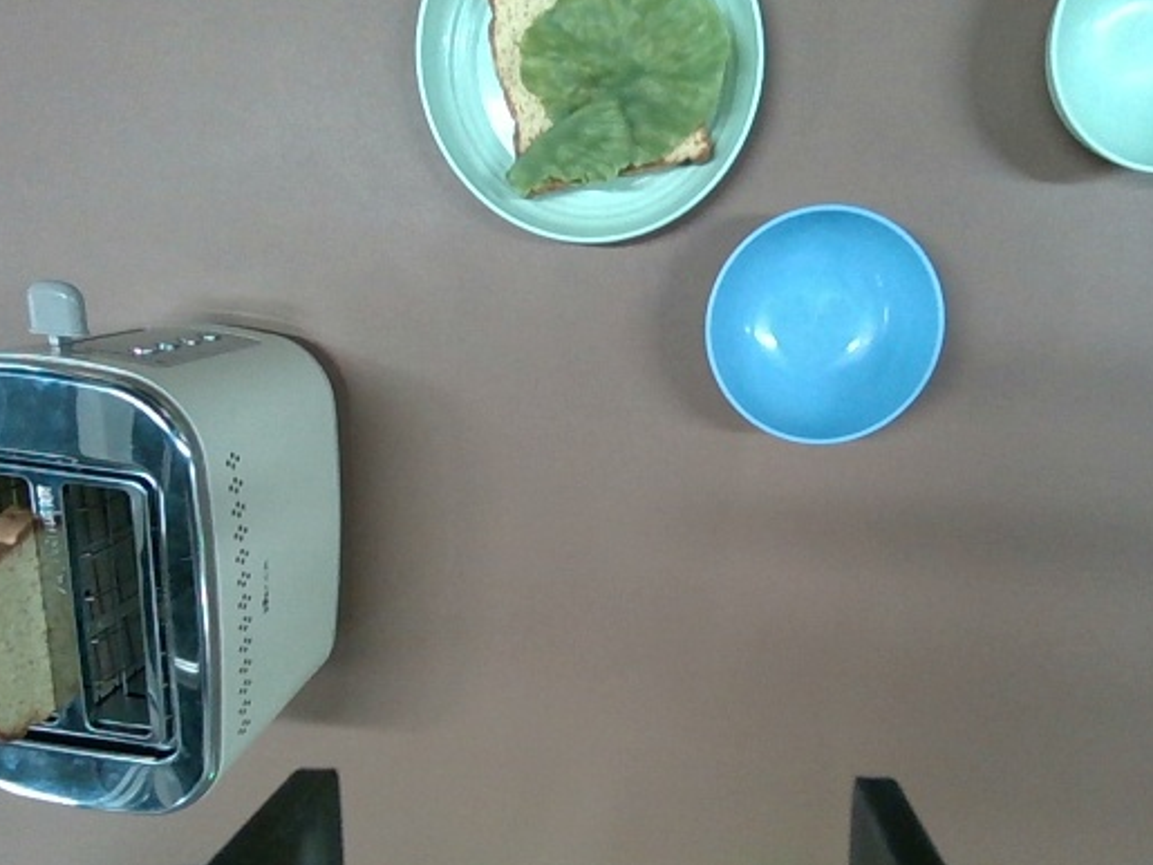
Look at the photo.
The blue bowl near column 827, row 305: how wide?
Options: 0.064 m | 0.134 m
0.134 m

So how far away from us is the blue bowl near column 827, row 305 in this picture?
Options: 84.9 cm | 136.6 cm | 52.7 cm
52.7 cm

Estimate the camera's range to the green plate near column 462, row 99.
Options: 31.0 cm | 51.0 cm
51.0 cm

